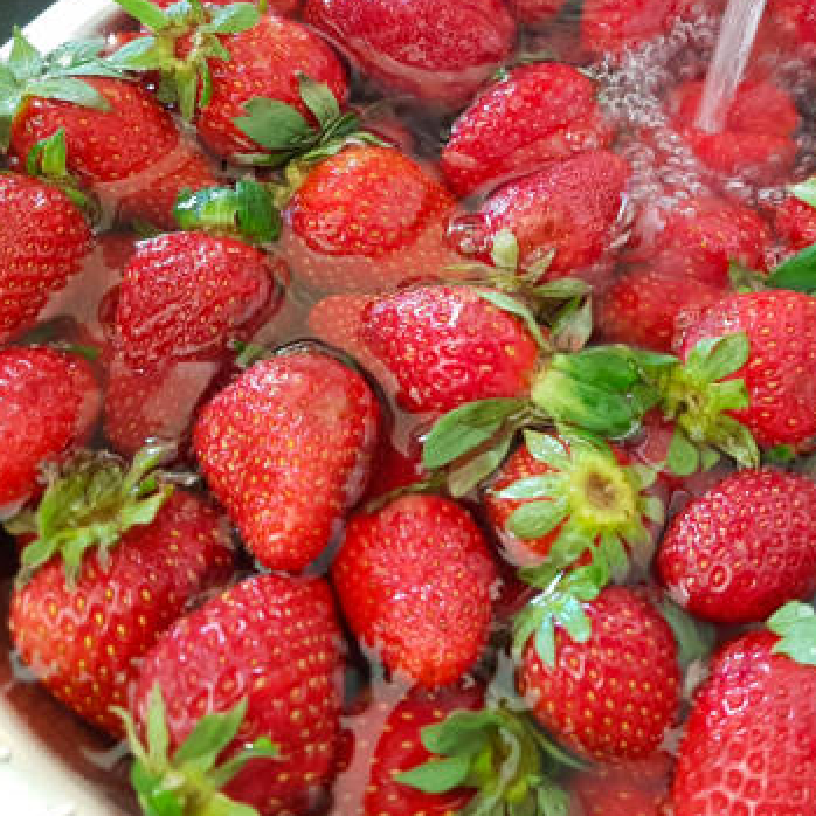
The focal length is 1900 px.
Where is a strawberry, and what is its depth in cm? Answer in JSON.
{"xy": [108, 576], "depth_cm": 30.9}
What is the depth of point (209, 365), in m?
0.34
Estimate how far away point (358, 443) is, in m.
0.33
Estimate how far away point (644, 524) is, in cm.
32.1
